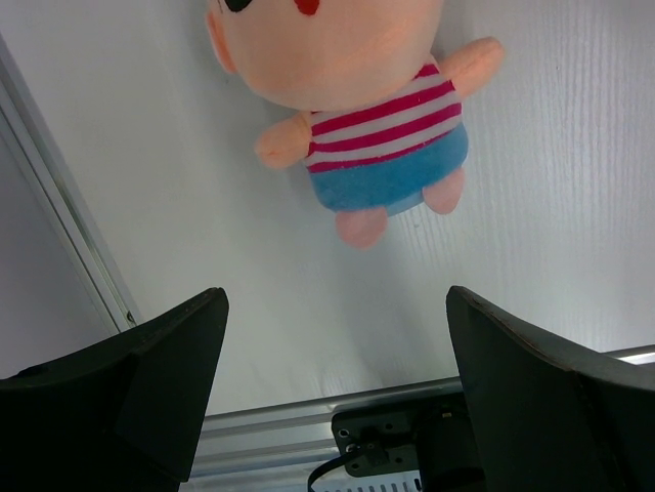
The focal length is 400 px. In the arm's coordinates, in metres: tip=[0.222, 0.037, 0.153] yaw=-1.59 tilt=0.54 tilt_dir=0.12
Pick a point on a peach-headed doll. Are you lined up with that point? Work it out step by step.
Peach-headed doll: pixel (376, 133)
Going straight down, the gripper lands at: (349, 235)
Error right in the picture ≈ 0.014 m
Error up in the picture ≈ 0.055 m
Picture right, in the arm's axes = (cos(yaw), sin(yaw)) = (cos(-1.59), sin(-1.59)) = (-0.019, -1.000)
Picture up, in the arm's axes = (-sin(yaw), cos(yaw)) = (1.000, -0.019)
Move = error right × picture right + error up × picture up = 0.014 × (-0.019, -1.000) + 0.055 × (1.000, -0.019) = (0.055, -0.015) m
Target = tip + move = (0.222, 0.037) + (0.055, -0.015) = (0.277, 0.022) m
Distance to move = √(0.055² + (-0.015)²) = 0.057 m
Lined up (within 0.02 m)? 0.057 ≥ 0.02, so no
